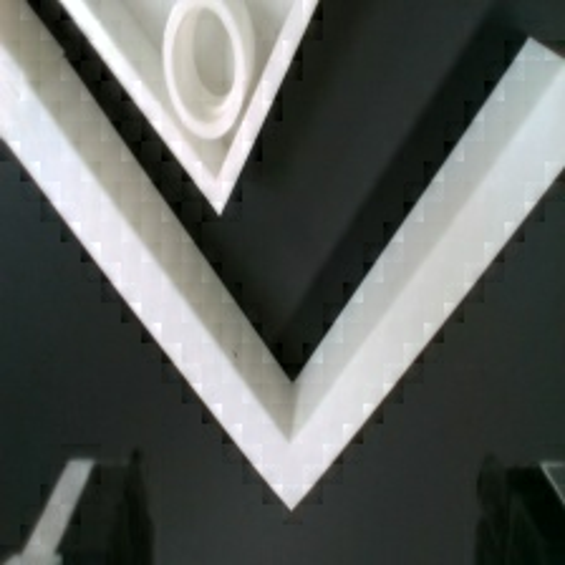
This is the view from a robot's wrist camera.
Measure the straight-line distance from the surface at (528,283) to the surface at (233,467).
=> Estimated: 17.5 cm.
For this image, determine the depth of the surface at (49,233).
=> Its depth is about 21.3 cm.
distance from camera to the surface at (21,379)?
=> I'd estimate 24.0 cm.
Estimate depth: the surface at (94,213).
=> Depth: 17.7 cm.
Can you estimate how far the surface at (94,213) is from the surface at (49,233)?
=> Straight line: 5.5 cm.
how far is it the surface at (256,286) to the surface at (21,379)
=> About 14.9 cm apart.
